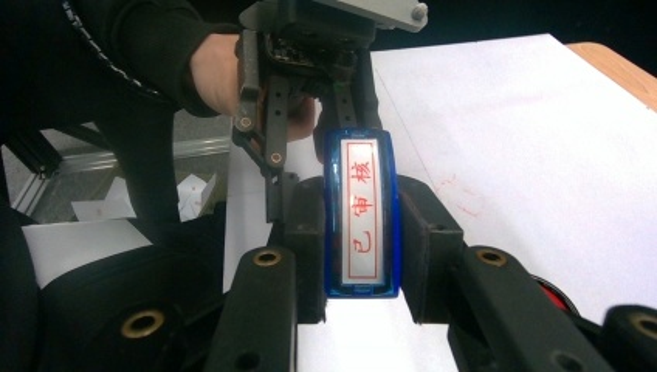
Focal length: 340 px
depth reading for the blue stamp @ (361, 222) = 9.0 centimeters
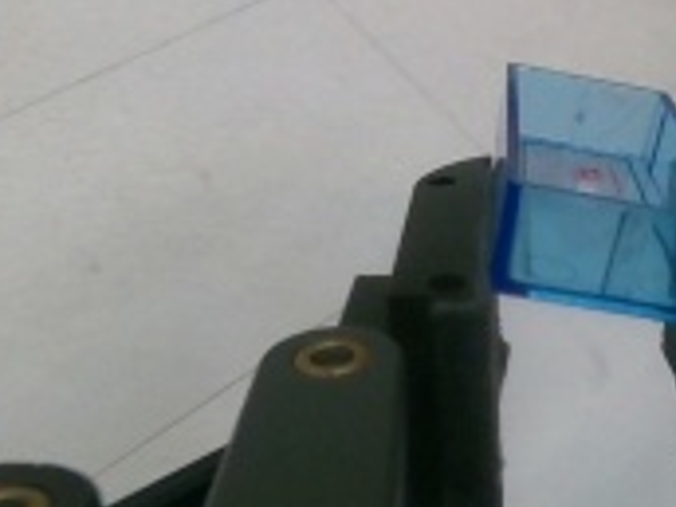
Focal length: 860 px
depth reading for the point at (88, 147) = 22.7 centimeters
